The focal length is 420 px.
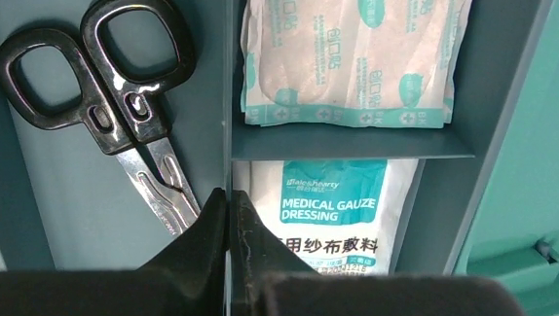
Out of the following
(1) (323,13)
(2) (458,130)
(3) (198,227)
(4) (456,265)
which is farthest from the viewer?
(4) (456,265)

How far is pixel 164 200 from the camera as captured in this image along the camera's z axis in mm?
151

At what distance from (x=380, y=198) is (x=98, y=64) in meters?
0.11

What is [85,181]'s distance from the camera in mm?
148

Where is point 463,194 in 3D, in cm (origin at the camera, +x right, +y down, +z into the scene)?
(5.9, 1.2, 14.5)

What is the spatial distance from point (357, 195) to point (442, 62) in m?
0.05

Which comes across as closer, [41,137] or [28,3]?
[28,3]

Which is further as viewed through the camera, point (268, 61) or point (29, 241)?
point (29, 241)

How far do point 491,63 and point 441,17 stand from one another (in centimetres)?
2.0

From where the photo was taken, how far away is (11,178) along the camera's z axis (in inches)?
5.19

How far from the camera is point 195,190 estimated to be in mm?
155

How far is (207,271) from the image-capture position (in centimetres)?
7.4

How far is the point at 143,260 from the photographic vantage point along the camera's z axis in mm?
171

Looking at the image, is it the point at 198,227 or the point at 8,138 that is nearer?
the point at 198,227

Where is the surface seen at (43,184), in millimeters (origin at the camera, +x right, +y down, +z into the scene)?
(-86, 10, 145)

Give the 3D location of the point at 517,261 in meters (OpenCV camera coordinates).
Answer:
(0.164, 0.072, 0.315)

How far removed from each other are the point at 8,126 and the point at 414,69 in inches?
5.21

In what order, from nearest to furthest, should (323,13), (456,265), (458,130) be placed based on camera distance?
(323,13) → (458,130) → (456,265)

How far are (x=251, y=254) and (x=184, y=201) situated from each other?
74 millimetres

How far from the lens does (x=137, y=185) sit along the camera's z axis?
0.15 m

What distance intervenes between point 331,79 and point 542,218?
249 millimetres

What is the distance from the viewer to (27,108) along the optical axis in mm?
126

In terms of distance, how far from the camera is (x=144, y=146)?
13.9cm
